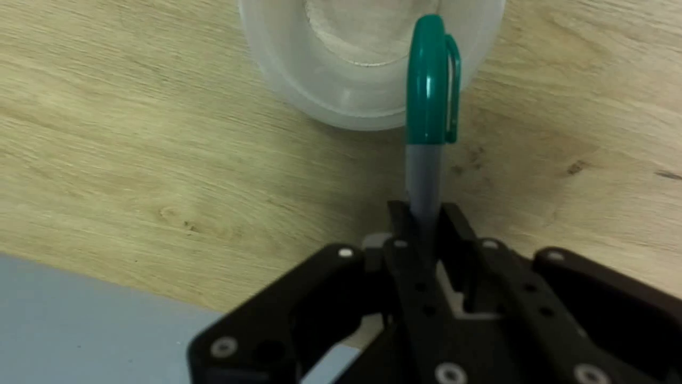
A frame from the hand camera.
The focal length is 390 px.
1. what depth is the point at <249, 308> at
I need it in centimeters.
9.5 centimetres.
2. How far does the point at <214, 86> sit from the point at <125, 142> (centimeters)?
8.5 centimetres.
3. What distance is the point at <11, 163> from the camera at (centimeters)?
30.4 centimetres.
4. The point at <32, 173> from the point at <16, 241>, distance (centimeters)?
8.0 centimetres.
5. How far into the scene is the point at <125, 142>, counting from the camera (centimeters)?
28.6 centimetres.
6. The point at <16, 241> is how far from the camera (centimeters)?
34.2 centimetres.
